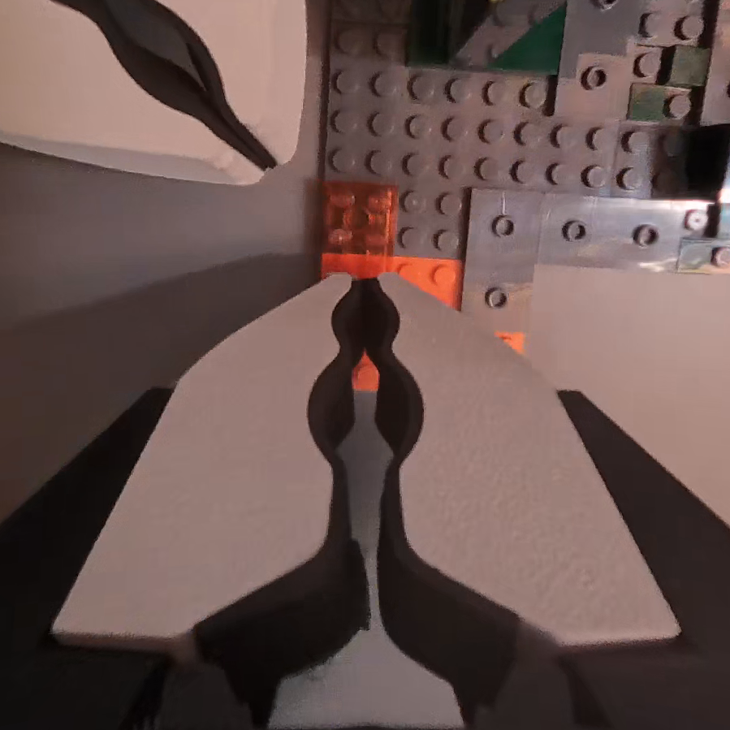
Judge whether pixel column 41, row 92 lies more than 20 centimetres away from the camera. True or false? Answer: False
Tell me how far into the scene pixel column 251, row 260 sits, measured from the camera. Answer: 15.0 centimetres
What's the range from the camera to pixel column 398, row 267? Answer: 15.0 centimetres
